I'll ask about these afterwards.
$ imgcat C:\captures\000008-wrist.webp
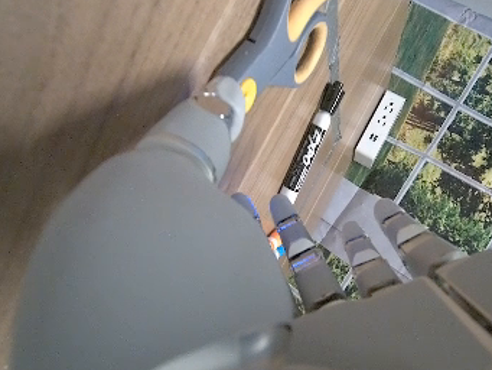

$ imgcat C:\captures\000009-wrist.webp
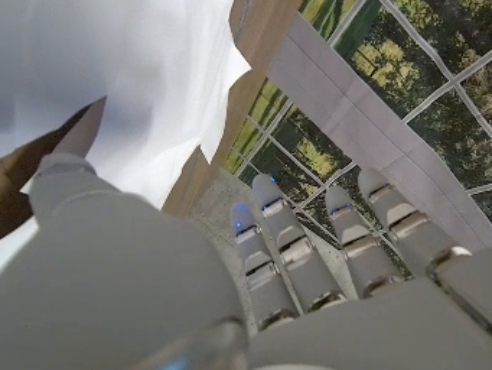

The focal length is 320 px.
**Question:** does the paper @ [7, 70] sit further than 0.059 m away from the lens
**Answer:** Yes

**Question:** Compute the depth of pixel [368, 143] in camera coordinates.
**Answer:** ~0.694 m

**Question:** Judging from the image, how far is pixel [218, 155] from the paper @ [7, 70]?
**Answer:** ~0.666 m

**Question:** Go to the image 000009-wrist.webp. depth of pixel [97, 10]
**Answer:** ~0.157 m

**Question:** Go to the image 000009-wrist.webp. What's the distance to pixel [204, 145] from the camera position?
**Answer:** ~0.442 m

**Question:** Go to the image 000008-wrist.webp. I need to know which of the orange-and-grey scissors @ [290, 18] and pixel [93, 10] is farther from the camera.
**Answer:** The orange-and-grey scissors @ [290, 18]

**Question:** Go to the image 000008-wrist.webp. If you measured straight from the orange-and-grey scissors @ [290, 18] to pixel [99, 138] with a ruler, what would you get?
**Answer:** ~0.112 m

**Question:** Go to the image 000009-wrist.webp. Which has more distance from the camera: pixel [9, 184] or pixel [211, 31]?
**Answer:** Pixel [211, 31]

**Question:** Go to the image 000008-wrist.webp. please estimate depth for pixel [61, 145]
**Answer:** ~0.111 m

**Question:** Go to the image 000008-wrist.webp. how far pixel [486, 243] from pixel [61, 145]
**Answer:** ~0.727 m

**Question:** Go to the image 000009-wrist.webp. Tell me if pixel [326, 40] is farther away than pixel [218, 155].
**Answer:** No

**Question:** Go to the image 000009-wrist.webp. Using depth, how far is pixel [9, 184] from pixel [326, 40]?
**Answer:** ~0.562 m

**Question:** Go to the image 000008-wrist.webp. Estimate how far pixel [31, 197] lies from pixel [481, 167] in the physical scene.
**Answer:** ~0.761 m

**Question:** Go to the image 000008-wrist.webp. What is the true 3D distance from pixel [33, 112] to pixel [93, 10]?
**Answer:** ~0.031 m

